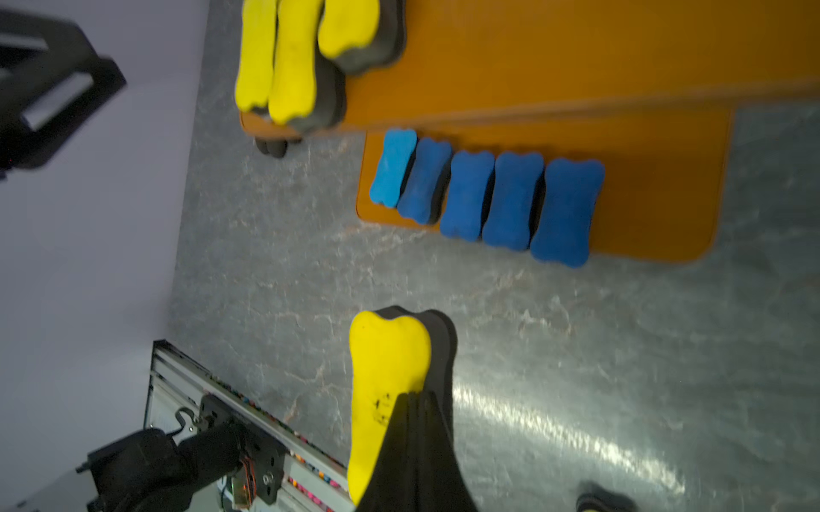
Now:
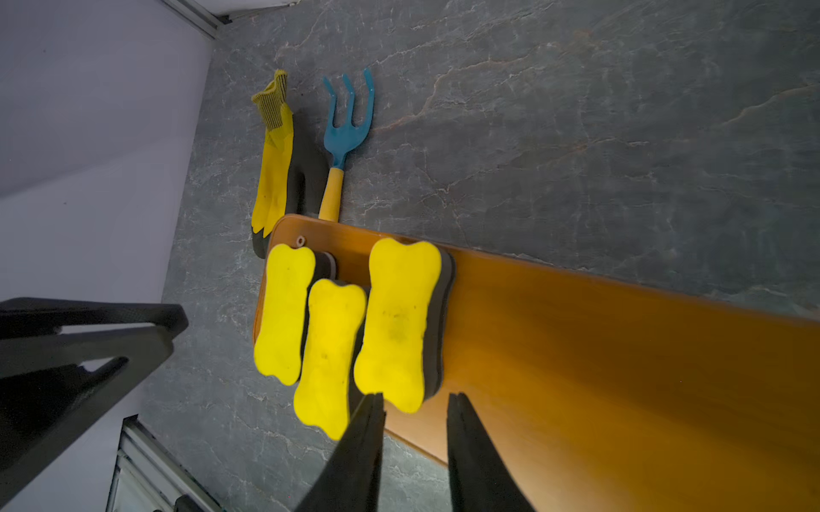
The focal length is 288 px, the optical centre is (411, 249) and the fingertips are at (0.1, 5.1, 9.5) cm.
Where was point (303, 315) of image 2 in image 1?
[274, 33]
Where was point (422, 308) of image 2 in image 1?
out of view
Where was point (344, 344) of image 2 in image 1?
[309, 24]
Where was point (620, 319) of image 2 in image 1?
out of view
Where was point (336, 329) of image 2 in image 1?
[302, 16]
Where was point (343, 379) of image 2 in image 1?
[309, 56]
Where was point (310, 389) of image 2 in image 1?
[281, 85]
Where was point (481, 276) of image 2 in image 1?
out of view
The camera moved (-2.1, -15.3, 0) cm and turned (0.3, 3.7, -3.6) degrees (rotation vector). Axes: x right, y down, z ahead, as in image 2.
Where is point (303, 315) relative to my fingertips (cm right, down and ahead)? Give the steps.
In image 1: (274, 33)
Lens distortion: small
Corrected for the turn = (274, 33) rotated by (-0.3, -3.7, 3.6) degrees = (265, 19)
Parallax in y = 19 - 315 = -296 px
Pixels from centre = 19 - 249 = -230 px
Depth = (focal length * move down - pixels from centre * move ahead) / parallax = (288 * (-15.3) - (-230) * 0) / (-296) = (-4406.4 - 0) / (-296) = -4406.4 / (-296) = 14.9 cm
Right of the camera ≈ -5.7 cm
Down from the camera ≈ 3.2 cm
From the fingertips = (right, down, depth) - fingertips = (-5.7, 3.2, 14.9) - (0.1, 5.1, 9.5) = (-5.8, -1.9, 5.4) cm
Between the fingers? no
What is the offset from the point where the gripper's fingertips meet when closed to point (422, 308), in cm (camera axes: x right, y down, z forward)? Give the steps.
In image 1: out of view, so can't triangulate
Estimated depth ≈ 12.7 cm
Right of the camera ≈ 0.5 cm
Down from the camera ≈ 2.4 cm
From the fingertips = (right, down, depth) - fingertips = (0.5, 2.4, 12.7) - (0.1, 5.1, 9.5) = (0.4, -2.7, 3.2) cm
Between the fingers? no
